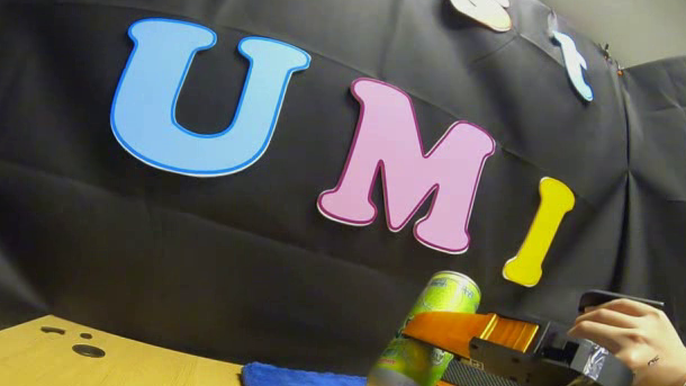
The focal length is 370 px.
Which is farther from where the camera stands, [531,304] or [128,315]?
[531,304]

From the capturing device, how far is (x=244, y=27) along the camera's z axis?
631mm

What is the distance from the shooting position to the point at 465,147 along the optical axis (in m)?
0.790

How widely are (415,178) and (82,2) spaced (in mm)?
792

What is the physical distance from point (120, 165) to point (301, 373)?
1.705 feet

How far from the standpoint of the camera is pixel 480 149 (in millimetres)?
806

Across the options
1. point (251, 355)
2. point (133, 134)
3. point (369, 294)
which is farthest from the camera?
point (369, 294)

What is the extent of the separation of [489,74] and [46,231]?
42.42 inches

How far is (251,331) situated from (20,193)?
52.0 centimetres

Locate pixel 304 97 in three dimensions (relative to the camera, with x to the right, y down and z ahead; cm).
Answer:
(-6.5, -20.6, 66.7)

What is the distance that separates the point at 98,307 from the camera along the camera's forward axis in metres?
0.520

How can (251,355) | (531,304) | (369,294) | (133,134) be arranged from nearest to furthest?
1. (133,134)
2. (251,355)
3. (369,294)
4. (531,304)

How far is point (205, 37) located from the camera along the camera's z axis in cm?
59.2

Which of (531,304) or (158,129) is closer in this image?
(158,129)

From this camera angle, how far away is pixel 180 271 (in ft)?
1.870

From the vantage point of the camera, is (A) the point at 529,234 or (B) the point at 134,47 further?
(A) the point at 529,234

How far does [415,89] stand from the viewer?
2.536ft

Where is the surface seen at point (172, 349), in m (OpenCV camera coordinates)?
(-0.308, 0.327, 0.562)

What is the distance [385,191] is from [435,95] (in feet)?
0.980

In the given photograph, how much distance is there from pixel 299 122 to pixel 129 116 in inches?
11.89

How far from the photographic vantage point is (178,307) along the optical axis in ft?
1.862

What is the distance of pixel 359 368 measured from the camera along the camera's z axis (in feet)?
2.164

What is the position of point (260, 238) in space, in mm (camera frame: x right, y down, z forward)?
(-143, 88, 618)
